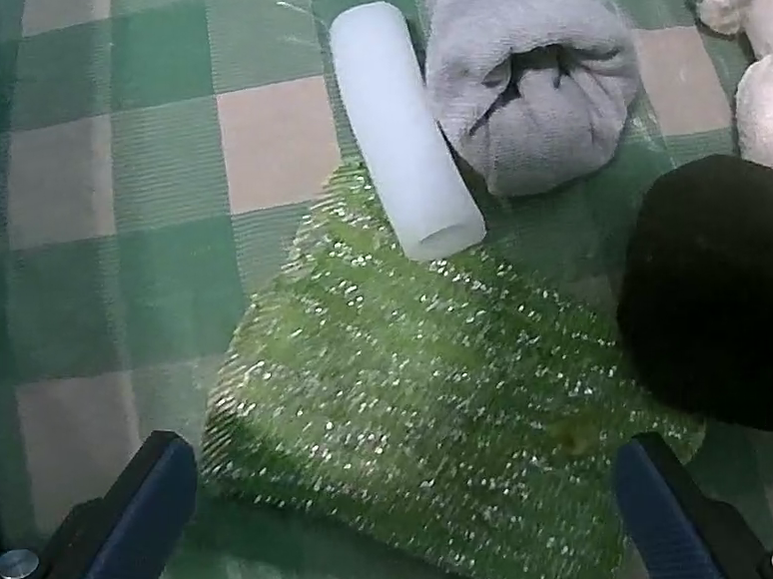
<question>To pick up the white tube seen at <436, 222>, how wide is it across? Give it in cm.</question>
<answer>The real-world width of the white tube seen at <436, 222> is close to 1.8 cm.</answer>
<question>what is distance of the black cloth seen at <747, 311> to the camera
Give it in cm.</question>
<answer>In camera coordinates, the black cloth seen at <747, 311> has a depth of 10.7 cm.</answer>
